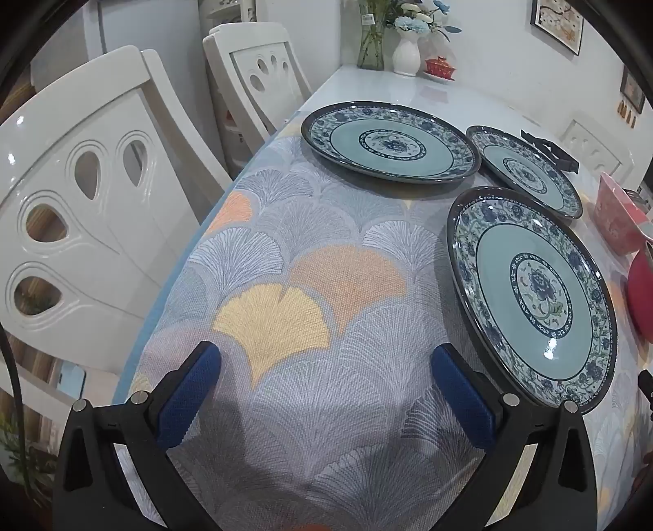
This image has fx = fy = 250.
### how far behind the surface at (532, 244), depth-wise, is the surface at (273, 115)?
1) 0.800 m
2) 0.160 m
3) 0.273 m
4) 0.467 m
3)

### how far behind the surface at (366, 404), depth-wise, is the surface at (173, 101)?
1) 0.191 m
2) 0.119 m
2)

### how far behind the surface at (281, 231), depth-wise, is the surface at (149, 203)?
1) 0.072 m
2) 0.035 m
3) 0.050 m
1)

### what is distance of the patterned cloth at (310, 253) to the camera
1) 0.300 m
2) 0.138 m
3) 0.650 m
2)

### Checking: how far is the surface at (329, 217) from my camera right now?
1) 0.281 m
2) 0.156 m
2)

### Tell me the distance between the patterned cloth at (310, 253) and the surface at (366, 404).
1) 0.042 m
2) 0.163 m
3) 0.083 m
3)

